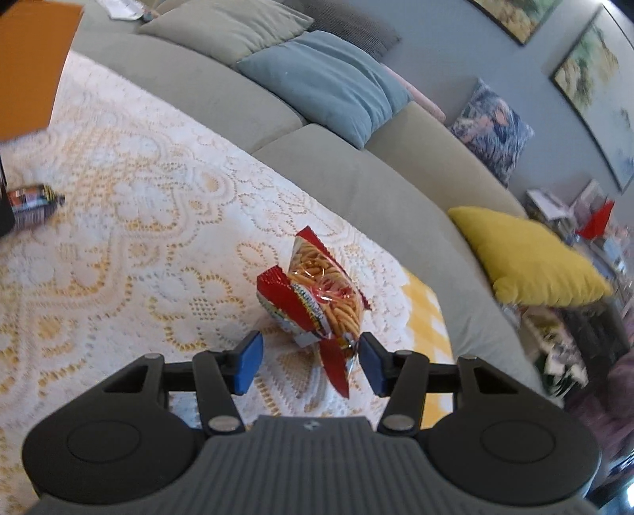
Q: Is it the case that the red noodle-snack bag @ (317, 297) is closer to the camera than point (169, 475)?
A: no
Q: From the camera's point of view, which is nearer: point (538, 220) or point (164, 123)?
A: point (164, 123)
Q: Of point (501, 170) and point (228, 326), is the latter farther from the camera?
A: no
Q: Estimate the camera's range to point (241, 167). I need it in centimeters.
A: 31.7 centimetres
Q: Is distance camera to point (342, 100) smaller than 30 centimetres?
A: no
